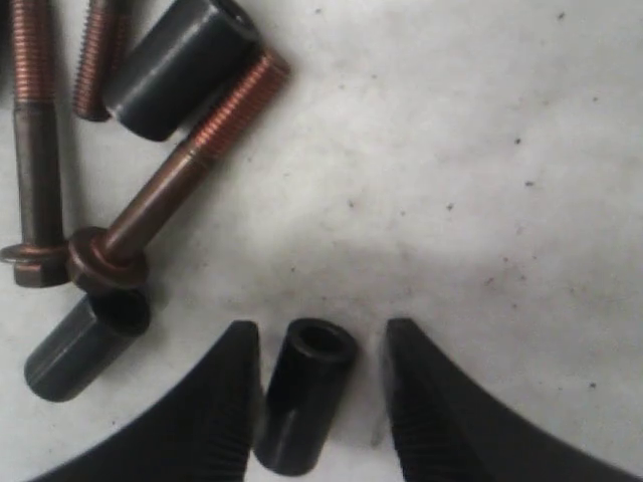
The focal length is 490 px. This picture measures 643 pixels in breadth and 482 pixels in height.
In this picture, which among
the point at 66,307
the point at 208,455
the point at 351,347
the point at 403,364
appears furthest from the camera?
the point at 66,307

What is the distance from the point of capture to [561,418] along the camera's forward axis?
116mm

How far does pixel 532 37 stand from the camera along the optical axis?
100 mm

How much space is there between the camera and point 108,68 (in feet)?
0.39

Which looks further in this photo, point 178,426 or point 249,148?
point 249,148

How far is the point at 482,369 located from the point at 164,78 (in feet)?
0.32

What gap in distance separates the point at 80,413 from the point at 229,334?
82mm

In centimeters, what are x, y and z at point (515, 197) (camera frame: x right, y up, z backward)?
(4.2, 0.5, -10.8)

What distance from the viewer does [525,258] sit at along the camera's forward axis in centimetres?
11.0

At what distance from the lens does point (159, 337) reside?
0.14 m

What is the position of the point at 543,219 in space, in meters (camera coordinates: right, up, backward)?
(0.048, 0.000, -0.107)

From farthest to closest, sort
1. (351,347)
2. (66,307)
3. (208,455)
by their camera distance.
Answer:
(66,307)
(351,347)
(208,455)

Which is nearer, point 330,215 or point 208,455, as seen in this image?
point 208,455

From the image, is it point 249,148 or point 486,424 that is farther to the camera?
point 249,148

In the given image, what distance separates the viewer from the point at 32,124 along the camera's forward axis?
123mm

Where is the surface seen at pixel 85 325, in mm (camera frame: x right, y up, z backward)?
(-60, -27, -125)

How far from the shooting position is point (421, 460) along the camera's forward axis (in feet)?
0.29

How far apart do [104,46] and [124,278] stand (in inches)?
2.20

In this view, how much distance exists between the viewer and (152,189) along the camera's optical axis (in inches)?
4.67

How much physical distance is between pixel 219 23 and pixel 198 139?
0.03 m

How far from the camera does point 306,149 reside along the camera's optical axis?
11.7cm

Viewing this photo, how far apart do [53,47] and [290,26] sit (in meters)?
0.06
